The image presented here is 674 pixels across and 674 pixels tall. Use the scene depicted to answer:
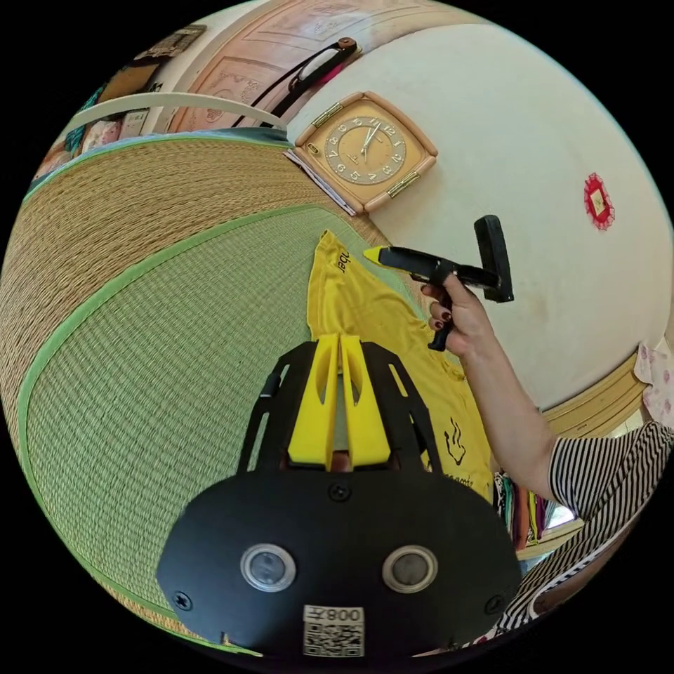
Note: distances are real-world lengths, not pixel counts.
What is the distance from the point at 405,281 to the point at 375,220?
1.120ft

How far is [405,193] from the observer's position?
679mm

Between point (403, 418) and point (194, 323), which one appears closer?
point (403, 418)

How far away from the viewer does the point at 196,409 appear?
0.467 feet

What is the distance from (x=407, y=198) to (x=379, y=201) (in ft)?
0.540

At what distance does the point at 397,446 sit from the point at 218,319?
8.19 inches

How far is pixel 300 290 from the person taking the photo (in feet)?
0.994

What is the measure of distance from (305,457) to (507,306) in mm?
1233

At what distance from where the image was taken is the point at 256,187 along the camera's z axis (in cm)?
33.6

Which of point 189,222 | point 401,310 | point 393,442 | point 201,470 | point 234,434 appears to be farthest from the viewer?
point 401,310

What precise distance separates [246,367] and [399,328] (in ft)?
1.272

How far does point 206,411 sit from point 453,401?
648 mm

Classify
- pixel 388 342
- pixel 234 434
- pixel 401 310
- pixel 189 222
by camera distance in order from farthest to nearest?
pixel 401 310 > pixel 388 342 > pixel 189 222 > pixel 234 434

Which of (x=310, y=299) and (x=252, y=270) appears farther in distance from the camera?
(x=310, y=299)

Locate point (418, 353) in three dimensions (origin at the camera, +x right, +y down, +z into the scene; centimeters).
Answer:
(21.5, 2.7, 51.1)

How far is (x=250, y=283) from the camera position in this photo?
0.239 meters

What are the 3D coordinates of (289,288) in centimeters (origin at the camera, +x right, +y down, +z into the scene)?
(-7.6, -8.4, 28.9)

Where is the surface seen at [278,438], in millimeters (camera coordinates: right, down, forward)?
(-22, 35, 66)

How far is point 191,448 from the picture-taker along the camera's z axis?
12.5 centimetres

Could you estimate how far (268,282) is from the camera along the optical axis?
0.863 ft

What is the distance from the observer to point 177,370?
0.142 meters

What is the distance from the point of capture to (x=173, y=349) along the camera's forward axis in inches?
5.73
